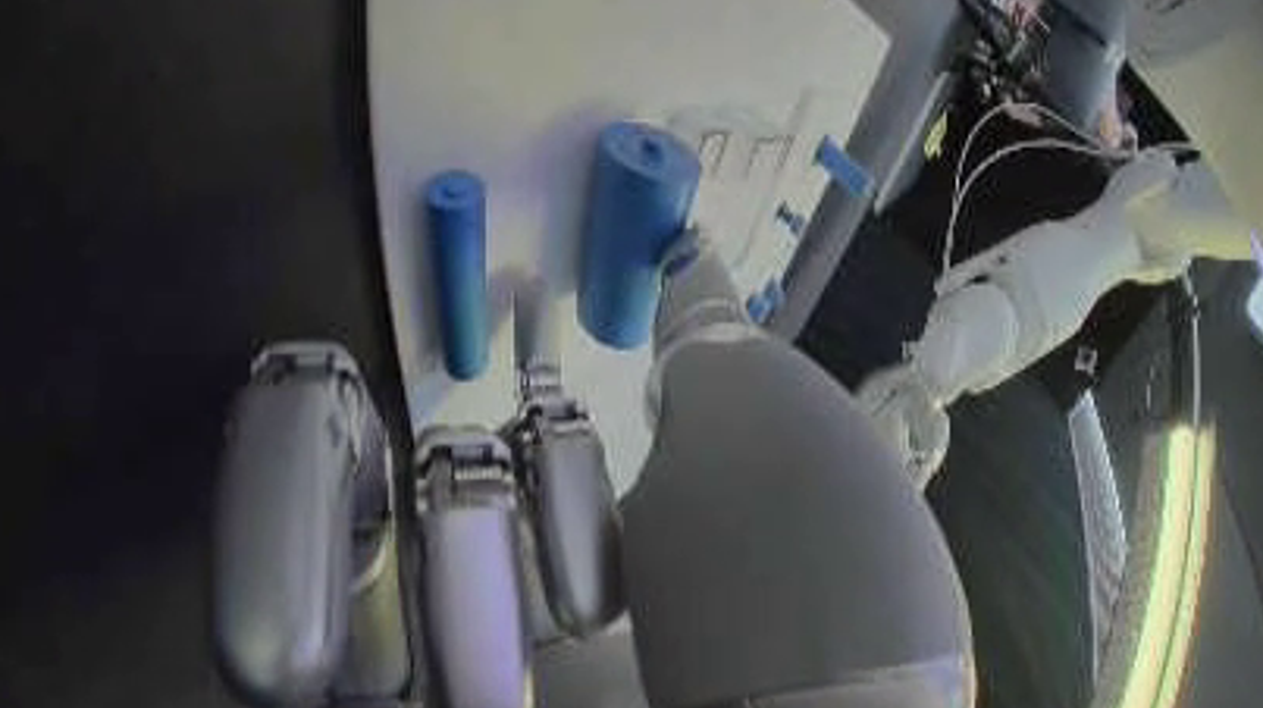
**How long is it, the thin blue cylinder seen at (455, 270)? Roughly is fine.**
around 5 centimetres

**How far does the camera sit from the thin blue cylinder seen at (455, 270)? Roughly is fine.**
Looks like 9 centimetres.

